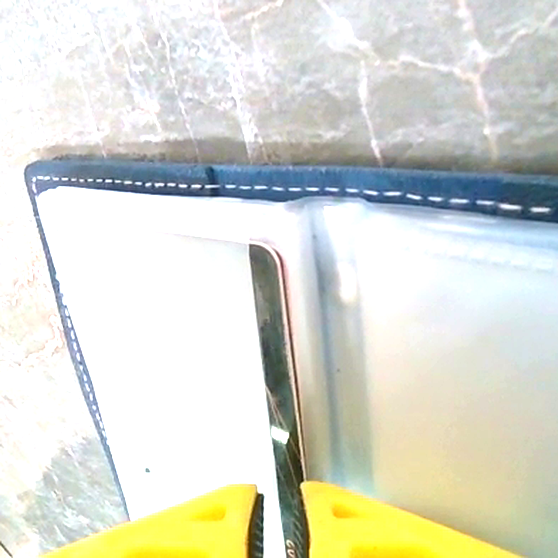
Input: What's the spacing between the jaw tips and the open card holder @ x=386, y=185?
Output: Around 5.6 centimetres
